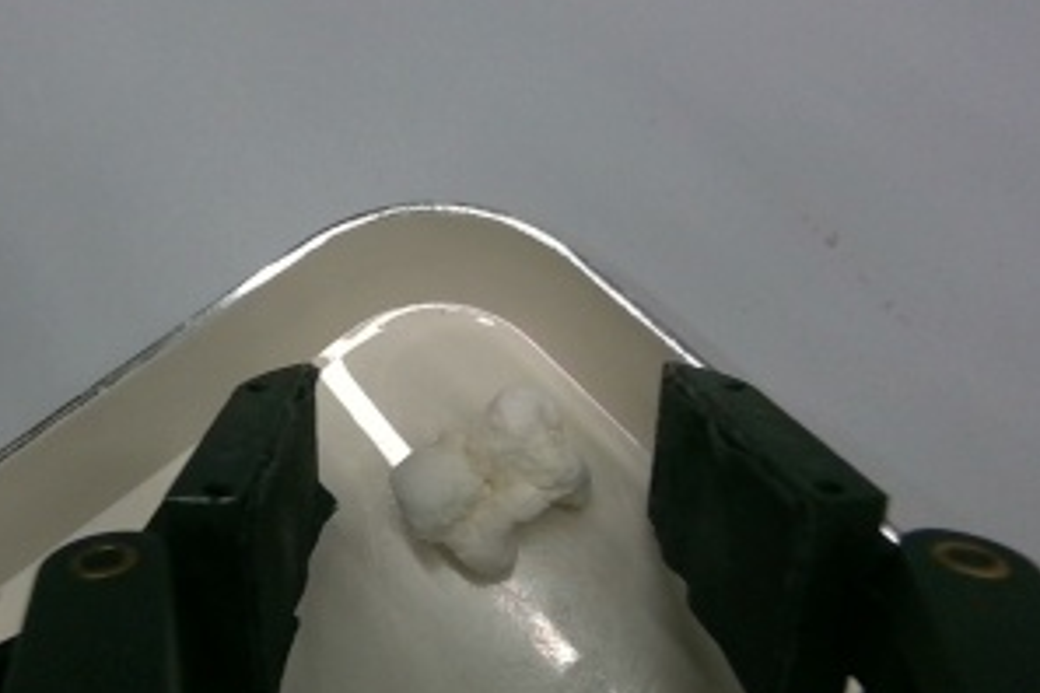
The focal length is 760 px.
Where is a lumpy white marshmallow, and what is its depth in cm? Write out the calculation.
Position in the image: (488, 474)
Opposite edges: (420, 540), (569, 436)
Apparent size = √((569 − 420)² + (540 − 436)²) = 182 px
Actual size ≈ 2.5 cm
Depth = focal length × actual size ÷ apparent size = 760 × 2.5 ÷ 182 = 10.4 cm
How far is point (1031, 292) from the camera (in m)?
0.124
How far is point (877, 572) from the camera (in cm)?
6.6
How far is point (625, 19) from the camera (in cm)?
16.2
